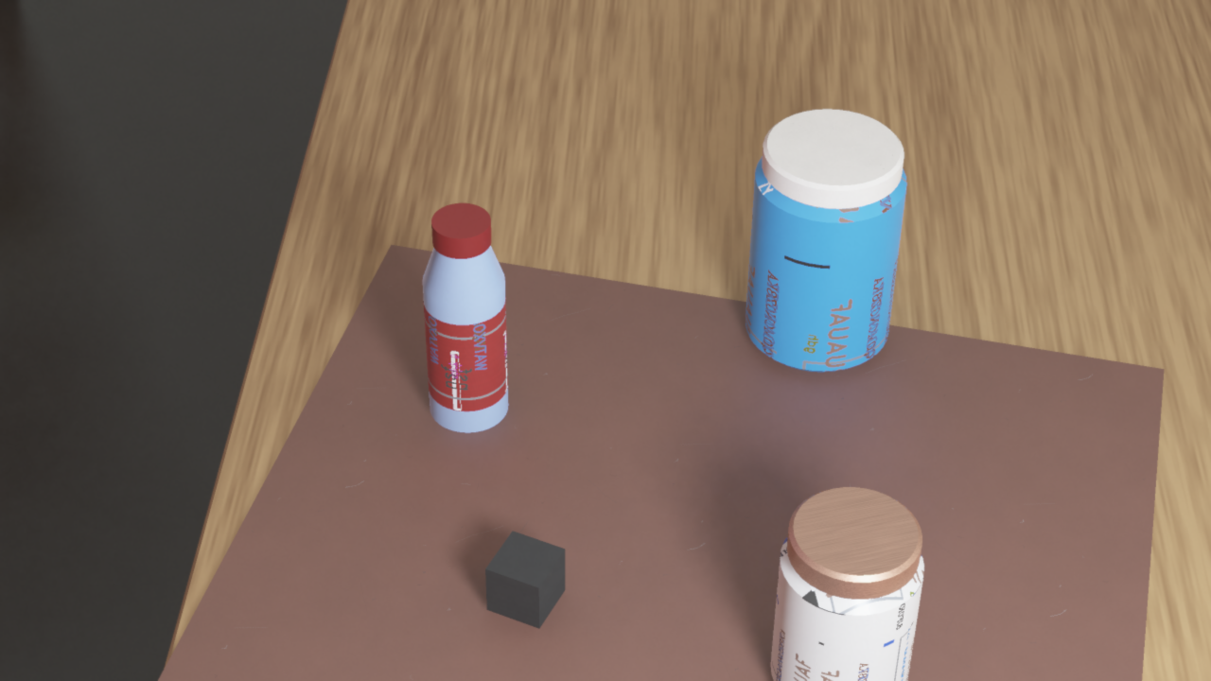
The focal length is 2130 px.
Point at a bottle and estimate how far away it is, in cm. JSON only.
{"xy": [465, 322], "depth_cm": 108.6}
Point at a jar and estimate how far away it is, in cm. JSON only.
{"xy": [825, 239], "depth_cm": 110.9}
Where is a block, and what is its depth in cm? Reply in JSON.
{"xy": [525, 579], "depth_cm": 101.4}
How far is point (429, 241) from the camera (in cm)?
126.5
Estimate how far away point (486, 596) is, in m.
1.031
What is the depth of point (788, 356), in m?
1.166
